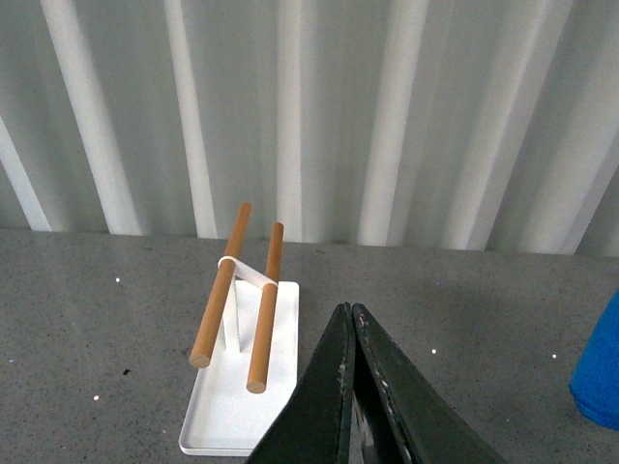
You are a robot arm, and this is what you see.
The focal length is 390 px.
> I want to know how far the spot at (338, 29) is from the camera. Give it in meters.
0.500 m
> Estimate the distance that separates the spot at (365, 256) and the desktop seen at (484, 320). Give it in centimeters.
20.7 cm
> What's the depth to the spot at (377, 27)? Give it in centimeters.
50.6 cm
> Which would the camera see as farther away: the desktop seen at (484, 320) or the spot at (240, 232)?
The desktop seen at (484, 320)
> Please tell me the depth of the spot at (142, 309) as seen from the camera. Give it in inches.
20.1 in
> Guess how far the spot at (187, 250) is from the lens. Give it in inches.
25.1 in
